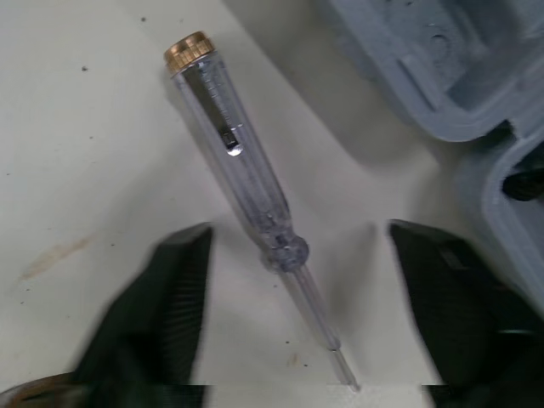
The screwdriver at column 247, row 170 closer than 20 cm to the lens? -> Yes
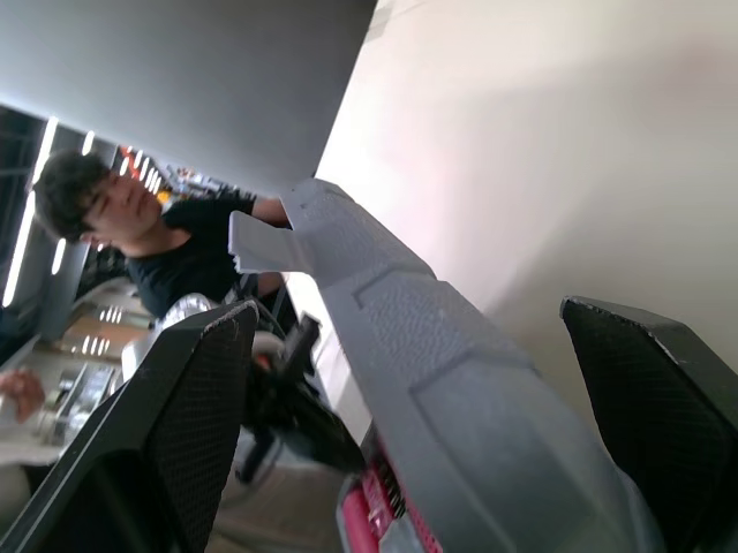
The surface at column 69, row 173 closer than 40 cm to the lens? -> No
